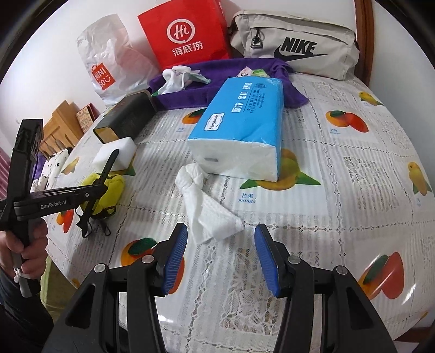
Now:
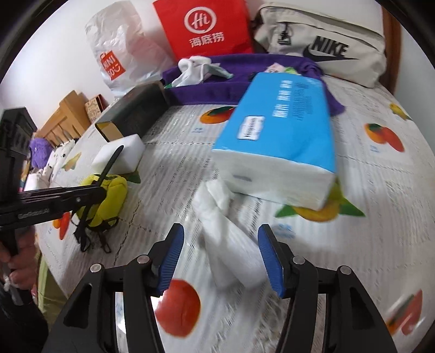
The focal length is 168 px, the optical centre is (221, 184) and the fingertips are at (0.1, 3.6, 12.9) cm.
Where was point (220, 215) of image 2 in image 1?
[196, 188]
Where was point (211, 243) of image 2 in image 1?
[190, 209]
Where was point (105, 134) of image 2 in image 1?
[102, 138]
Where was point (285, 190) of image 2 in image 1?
[244, 166]
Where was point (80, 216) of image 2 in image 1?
[84, 208]
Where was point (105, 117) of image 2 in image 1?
[102, 123]
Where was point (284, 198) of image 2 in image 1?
[246, 173]
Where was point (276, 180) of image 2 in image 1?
[236, 159]
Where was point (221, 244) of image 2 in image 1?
[198, 210]
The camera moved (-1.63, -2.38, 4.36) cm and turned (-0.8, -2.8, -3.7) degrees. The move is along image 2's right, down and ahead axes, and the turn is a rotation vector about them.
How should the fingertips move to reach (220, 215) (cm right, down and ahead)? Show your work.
Same point in image 1: (196, 188)
Lens distortion: small
Without the rotation = (196, 188) rotated by (0.8, 2.8, 3.7) degrees = (204, 184)
Disparity in y = 184 - 215 = -31 px
Pixels from centre = 184 - 184 = 0 px
Depth = (focal length · move down - pixels from centre · move ahead) / disparity = (168 · (-2.38) - 0 · 4.36) / (-31) = (-399.84 - 0) / (-31) = -399.84 / (-31) = 12.9 cm
Right of the camera = (x - centre x) · depth / focal length = (220 - 221) · 12.9 / 168 = -0.1 cm
Down from the camera = (y - centre y) · depth / focal length = (215 - 184) · 12.9 / 168 = 2.4 cm
Offset = (right, down, depth) - fingertips = (-0.1, 2.4, 12.9) - (0.1, 3.6, 12.9) = (-0.2, -1.2, 0.0) cm
Between the fingers? maybe
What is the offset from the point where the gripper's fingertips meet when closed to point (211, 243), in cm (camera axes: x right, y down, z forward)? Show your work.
Same point in image 1: (190, 209)
Lens distortion: too large to triangulate
Estimated depth ≈ 12.4 cm
Right of the camera ≈ -0.8 cm
Down from the camera ≈ 4.6 cm
Offset = (right, down, depth) - fingertips = (-0.8, 4.6, 12.4) - (0.1, 3.6, 12.9) = (-0.9, 1.0, -0.5) cm
Between the fingers? yes
